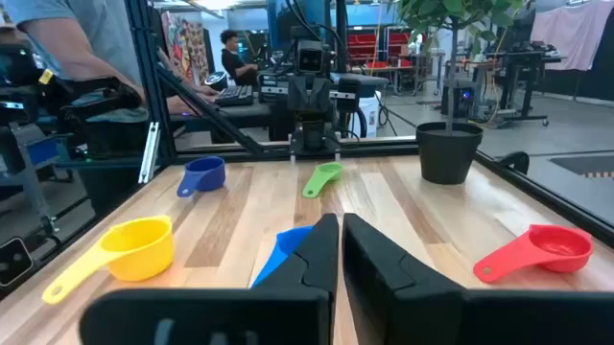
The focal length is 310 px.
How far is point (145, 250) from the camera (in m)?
0.353
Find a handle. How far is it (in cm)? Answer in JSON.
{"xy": [97, 257], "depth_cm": 33.7}
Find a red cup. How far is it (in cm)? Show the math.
Position in the image: (553, 247)
Edge pixels: (486, 257), (591, 243)
Apparent size = √((591 - 486)² + (257 - 243)²) = 106 px
Physical size ≈ 11.7 cm
Distance = focal length · physical size / apparent size = 310 · 11.7 / 106 = 34.2 cm
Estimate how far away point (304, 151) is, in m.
0.765
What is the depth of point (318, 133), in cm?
76.0
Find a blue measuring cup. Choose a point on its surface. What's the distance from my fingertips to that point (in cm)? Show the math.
Where the fingertips would meet: pixel (340, 227), depth ≈ 10.9 cm
Blue measuring cup: pixel (205, 171), depth ≈ 59.9 cm
Forward = object depth - fingertip depth = 59.9 - 10.9 = 49.0 cm
Right of the fingertips ≈ -21.2 cm
Down from the fingertips ≈ -2.5 cm
Straight-line distance = √(forward² + right² + down²) = √(49.0² + (-21.2)² + (-2.5)²) = 53.4 cm
